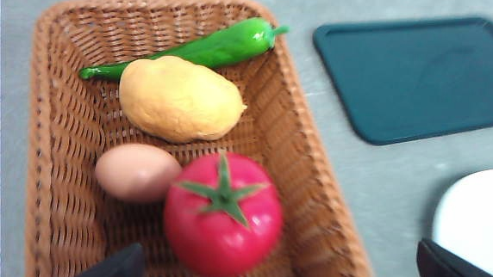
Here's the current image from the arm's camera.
> If the image is split into two equal columns numbered 0 and 1 from the left, which holds the pale egg at x=136, y=171, column 1 or column 0?
[A] column 0 [B] column 1
[A] column 0
> Someone directly in front of the camera, looking back at it, wants to face the pale egg at x=136, y=171. Should they turn left or right?
[A] left [B] right
[B] right
